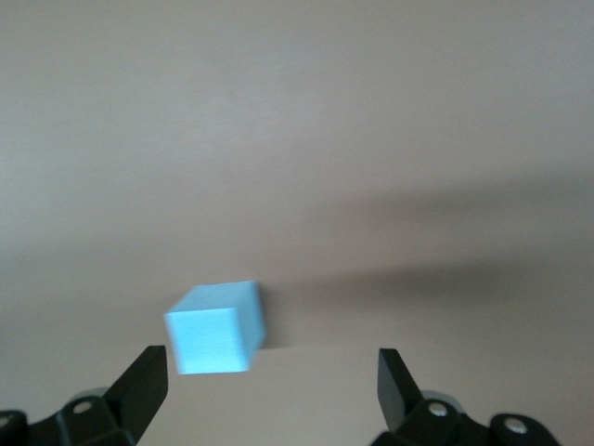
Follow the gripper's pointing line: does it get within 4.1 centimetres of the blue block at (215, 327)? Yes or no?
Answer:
no
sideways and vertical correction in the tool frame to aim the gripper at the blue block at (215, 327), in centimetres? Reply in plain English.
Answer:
To line the gripper up with the blue block at (215, 327) in its own frame, it should move 5.6 centimetres left and 3.8 centimetres down.
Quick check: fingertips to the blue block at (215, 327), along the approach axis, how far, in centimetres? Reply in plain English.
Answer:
In the gripper's forward direction, the gap from the tips to the blue block at (215, 327) measures 12.3 centimetres.
